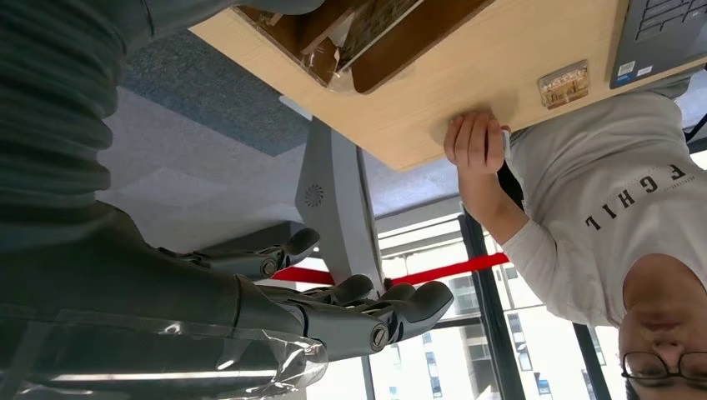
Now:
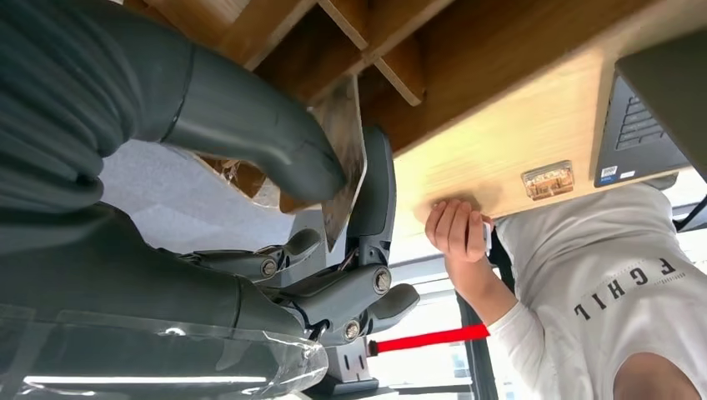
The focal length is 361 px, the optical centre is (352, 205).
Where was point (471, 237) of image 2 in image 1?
[491, 145]
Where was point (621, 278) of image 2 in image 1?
[631, 188]
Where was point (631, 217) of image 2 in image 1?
[642, 128]
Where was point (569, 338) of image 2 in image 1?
[580, 248]
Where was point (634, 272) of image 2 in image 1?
[644, 180]
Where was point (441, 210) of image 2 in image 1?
[458, 125]
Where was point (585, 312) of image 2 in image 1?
[596, 222]
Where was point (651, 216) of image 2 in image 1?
[661, 125]
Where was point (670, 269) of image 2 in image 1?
[680, 174]
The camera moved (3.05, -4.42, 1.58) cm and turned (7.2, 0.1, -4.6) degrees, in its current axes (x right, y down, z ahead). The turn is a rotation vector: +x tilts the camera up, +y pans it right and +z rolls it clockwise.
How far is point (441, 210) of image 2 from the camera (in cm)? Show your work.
In image 1: (458, 125)
Lens distortion: small
With the camera's turn undone = (458, 125) rotated by (-7.2, -0.1, 4.6) degrees = (460, 180)
Parallax in y = 180 - 210 = -30 px
Pixels from centre = 180 - 205 = -25 px
Depth = (focal length * move down - pixels from centre * move ahead) / parallax = (361 * (-4.42) - (-25) * 1.58) / (-30) = (-1595.62 - (-39.5)) / (-30) = -1556.12 / (-30) = 51.9 cm
